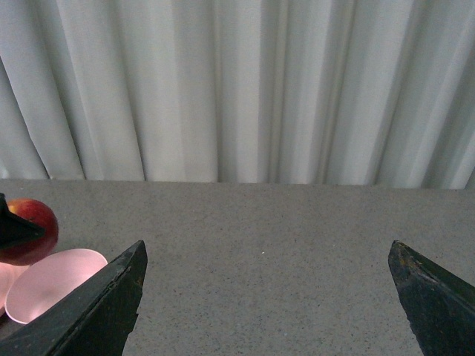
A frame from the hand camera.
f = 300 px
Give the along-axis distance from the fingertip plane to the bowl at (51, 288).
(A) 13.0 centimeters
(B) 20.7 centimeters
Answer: B
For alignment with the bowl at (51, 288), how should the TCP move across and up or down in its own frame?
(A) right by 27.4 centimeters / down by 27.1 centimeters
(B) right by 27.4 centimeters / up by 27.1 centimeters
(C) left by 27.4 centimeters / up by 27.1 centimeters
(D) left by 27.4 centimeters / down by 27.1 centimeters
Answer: D
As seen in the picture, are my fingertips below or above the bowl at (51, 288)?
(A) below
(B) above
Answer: B
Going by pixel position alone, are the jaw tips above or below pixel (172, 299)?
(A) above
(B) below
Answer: A
